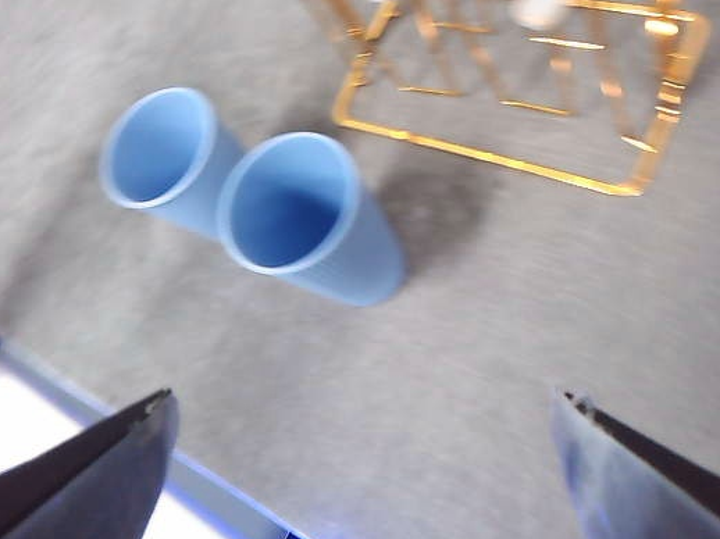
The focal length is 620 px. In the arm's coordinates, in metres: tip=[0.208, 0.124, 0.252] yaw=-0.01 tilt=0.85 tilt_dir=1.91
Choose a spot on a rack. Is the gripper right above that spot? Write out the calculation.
Rack: pixel (505, 161)
Going straight down, the gripper lands at: (536, 503)
Error right in the image ~ 0.002 m
Error up in the image ~ 0.210 m
Image right, in the arm's axes = (cos(yaw), sin(yaw)) = (cos(-0.01), sin(-0.01)) = (1.000, -0.010)
Image up, in the arm's axes = (-sin(yaw), cos(yaw)) = (0.010, 1.000)
Move = error right * image right + error up * image up = 0.002 * (1.000, -0.010) + 0.210 * (0.010, 1.000) = (0.004, 0.210) m
Goal = tip + move = (0.208, 0.124) + (0.004, 0.210) = (0.212, 0.334) m
Distance to move = sqrt(0.004**2 + 0.210**2) = 0.210 m
Lined up (within 0.02 m)? 0.210 >= 0.02, so no
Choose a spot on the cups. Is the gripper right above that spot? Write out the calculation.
Cups: pixel (156, 150)
Going straight down, the gripper lands at: (536, 503)
Error right in the image ~ -0.223 m
Error up in the image ~ 0.228 m
Image right, in the arm's axes = (cos(yaw), sin(yaw)) = (cos(-0.01), sin(-0.01)) = (1.000, -0.010)
Image up, in the arm's axes = (-sin(yaw), cos(yaw)) = (0.010, 1.000)
Move = error right * image right + error up * image up = -0.223 * (1.000, -0.010) + 0.228 * (0.010, 1.000) = (-0.221, 0.230) m
Goal = tip + move = (0.208, 0.124) + (-0.221, 0.230) = (-0.013, 0.354) m
Distance to move = sqrt((-0.221)**2 + 0.230**2) = 0.319 m
Lined up (within 0.02 m)? 0.319 >= 0.02, so no
